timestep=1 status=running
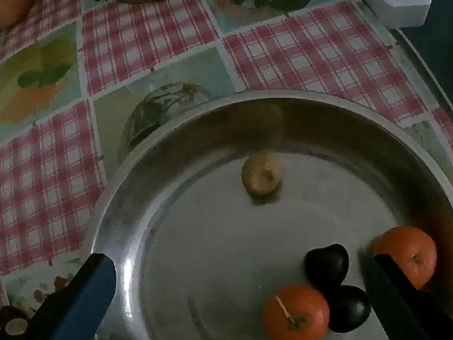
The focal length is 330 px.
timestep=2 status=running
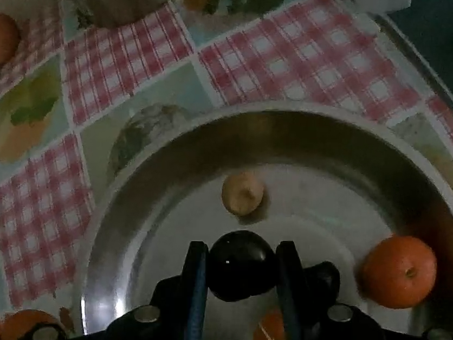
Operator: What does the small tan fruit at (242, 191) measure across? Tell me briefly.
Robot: The small tan fruit at (242, 191): about 2.5 cm.
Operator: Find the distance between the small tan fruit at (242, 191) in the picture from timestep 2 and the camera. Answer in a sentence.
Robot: The depth is 18.8 cm.
